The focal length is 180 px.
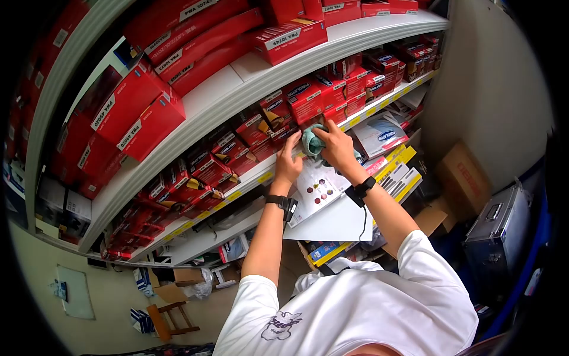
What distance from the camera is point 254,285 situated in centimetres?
31.0

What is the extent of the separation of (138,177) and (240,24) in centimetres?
39.4

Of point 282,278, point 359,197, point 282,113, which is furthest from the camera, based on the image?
point 282,278

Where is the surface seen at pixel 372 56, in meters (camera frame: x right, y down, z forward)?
(0.304, -0.381, 0.461)

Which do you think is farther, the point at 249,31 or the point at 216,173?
the point at 216,173

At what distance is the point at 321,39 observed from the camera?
0.291 meters

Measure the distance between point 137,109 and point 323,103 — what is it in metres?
0.438

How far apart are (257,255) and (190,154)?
31.7cm

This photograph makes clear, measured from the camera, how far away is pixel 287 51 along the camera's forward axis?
286mm

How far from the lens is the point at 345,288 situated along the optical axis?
12.53 inches

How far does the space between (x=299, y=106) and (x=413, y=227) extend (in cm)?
40.1

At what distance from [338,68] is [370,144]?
1.522ft

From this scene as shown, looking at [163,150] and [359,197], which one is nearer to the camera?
[163,150]

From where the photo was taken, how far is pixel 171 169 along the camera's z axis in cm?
42.9

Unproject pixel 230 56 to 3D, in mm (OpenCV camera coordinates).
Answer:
(-116, -262, 345)

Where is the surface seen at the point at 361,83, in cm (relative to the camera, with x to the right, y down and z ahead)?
(23.5, -25.6, 45.3)

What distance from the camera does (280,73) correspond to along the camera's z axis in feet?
1.034

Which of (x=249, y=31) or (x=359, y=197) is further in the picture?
(x=359, y=197)

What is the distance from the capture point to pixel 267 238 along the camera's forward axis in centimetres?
41.7

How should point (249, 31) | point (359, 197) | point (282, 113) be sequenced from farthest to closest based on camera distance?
point (282, 113)
point (359, 197)
point (249, 31)

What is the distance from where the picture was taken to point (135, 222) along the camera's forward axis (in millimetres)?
435

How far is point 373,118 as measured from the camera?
0.810 m

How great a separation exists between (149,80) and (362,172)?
1.664 ft
